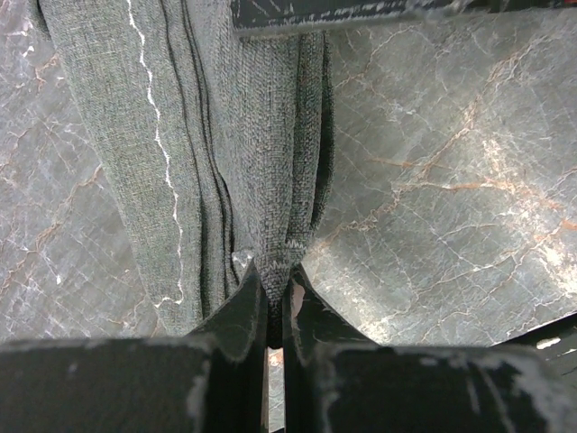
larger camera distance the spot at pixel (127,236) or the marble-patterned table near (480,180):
The spot at pixel (127,236).
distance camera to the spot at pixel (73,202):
25.2 centimeters.
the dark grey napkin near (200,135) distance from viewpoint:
21.2 centimeters.
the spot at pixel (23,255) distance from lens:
27.2 centimeters.
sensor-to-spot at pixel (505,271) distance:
19.7 centimeters.
